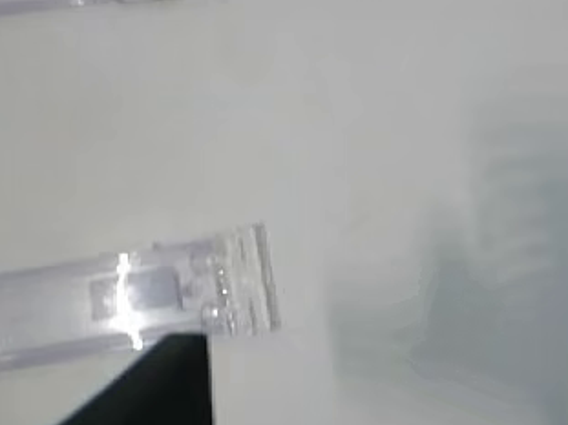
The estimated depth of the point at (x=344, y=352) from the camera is 0.31 metres.
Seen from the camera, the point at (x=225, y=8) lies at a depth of 0.32 metres.
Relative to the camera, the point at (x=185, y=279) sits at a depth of 0.32 metres.
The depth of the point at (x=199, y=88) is 0.32 metres.
